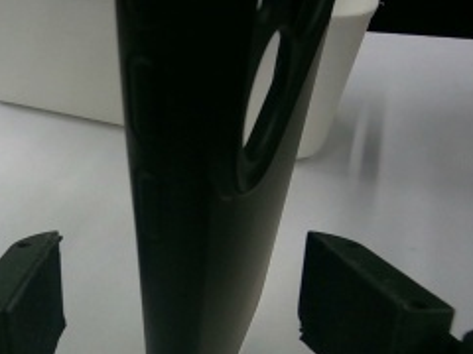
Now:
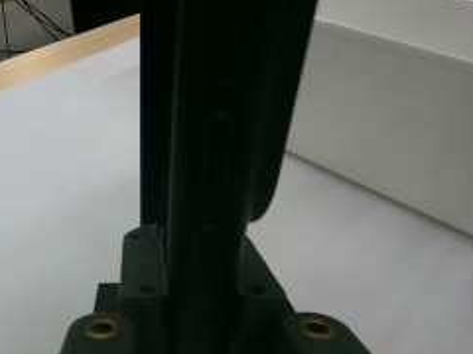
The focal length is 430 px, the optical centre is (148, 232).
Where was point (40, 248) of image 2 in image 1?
out of view
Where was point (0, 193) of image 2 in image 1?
out of view
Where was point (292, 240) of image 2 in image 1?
[122, 200]
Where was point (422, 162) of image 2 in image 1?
hidden
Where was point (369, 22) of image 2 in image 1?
out of view
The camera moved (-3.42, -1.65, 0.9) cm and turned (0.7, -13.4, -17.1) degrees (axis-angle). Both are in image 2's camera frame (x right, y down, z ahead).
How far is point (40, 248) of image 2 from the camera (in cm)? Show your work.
Match in image 1: out of view, so can't triangulate
Estimated depth ≈ 24.5 cm
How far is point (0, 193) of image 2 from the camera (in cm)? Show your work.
Match in image 1: out of view, so can't triangulate
Estimated depth ≈ 27.9 cm
